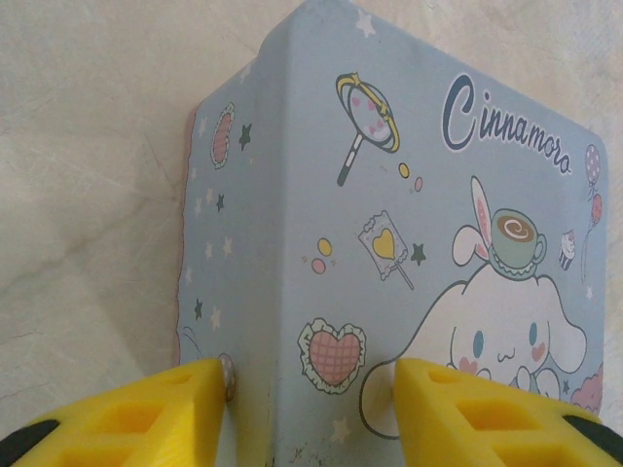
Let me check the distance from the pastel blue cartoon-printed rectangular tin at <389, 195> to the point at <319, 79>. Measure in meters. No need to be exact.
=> About 0.03 m, straight-line.
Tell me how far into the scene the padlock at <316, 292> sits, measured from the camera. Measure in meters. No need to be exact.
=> There isn't a padlock in this view.
